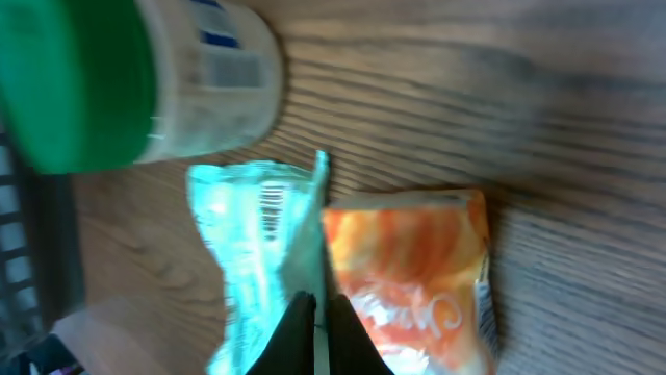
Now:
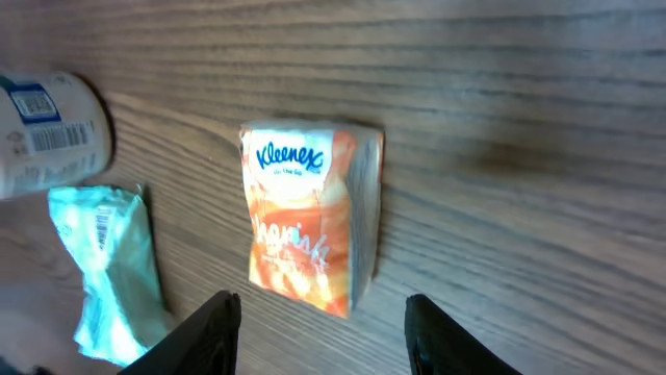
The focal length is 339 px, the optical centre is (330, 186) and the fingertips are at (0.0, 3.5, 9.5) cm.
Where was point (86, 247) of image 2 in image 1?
[238, 241]
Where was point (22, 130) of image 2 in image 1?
[199, 51]
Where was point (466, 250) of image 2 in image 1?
out of view
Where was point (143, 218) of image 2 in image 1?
[322, 199]
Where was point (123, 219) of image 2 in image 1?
[304, 196]
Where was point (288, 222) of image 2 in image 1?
out of view
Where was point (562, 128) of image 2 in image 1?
out of view
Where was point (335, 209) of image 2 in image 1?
out of view
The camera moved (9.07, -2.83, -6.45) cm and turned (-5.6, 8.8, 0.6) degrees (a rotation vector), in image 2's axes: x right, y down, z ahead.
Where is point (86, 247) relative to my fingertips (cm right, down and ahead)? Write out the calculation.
In image 1: (238, 241)
Lens distortion: small
With the camera's turn undone = (238, 241) rotated by (5.6, -8.8, -0.6) degrees = (181, 211)
Shift in x = 181 - 86 = 95 px
Pixels from centre = 181 - 330 = -149 px
Depth = (focal length · move right - pixels from centre · move ahead) / shift = (339 · 9.07 - (-149) · (-6.45)) / 95 = (3074.73 - 961.05) / 95 = 2113.68 / 95 = 22.2 cm
Right of the camera ≈ -16.1 cm
Down from the camera ≈ 4.1 cm
From the fingertips = (right, down, depth) - fingertips = (-16.1, 4.1, 22.2) - (0.0, 3.5, 9.5) = (-16.1, 0.6, 12.7) cm
If I closed now, would that point be between the fingertips? no
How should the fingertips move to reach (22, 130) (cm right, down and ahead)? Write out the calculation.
In image 1: (199, 51)
Lens distortion: small
With the camera's turn undone = (199, 51) rotated by (5.6, -8.8, -0.6) degrees = (125, 0)
Shift in y = 0 - 130 = -130 px
Pixels from centre = 0 - 186 = -186 px
Depth = (focal length · move down - pixels from centre · move ahead) / shift = (339 · (-2.83) - (-186) · (-6.45)) / (-130) = (-959.37 - 1199.7) / (-130) = -2159.07 / (-130) = 16.6 cm
Right of the camera ≈ -15.3 cm
Down from the camera ≈ -2.7 cm
From the fingertips = (right, down, depth) - fingertips = (-15.3, -2.7, 16.6) - (0.0, 3.5, 9.5) = (-15.3, -6.2, 7.1) cm
If I closed now, would that point be between the fingertips? no
